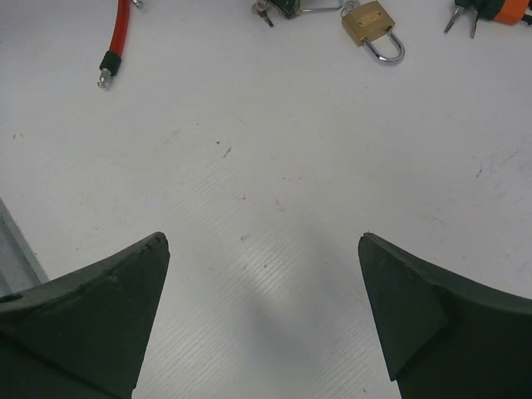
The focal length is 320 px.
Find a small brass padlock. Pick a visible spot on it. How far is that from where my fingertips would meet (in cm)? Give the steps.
Where the fingertips would meet: pixel (264, 240), depth ≈ 14.9 cm
Small brass padlock: pixel (366, 22), depth ≈ 36.9 cm
Ahead = object depth - fingertip depth = 36.9 - 14.9 = 22.0 cm
Right of the fingertips ≈ 11.6 cm
Down from the fingertips ≈ -22.4 cm
Straight-line distance = √(ahead² + right² + down²) = √(22.0² + 11.6² + (-22.4)²) = 33.5 cm
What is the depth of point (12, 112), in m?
0.401
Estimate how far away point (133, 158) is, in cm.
36.9
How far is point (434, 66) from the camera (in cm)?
36.5
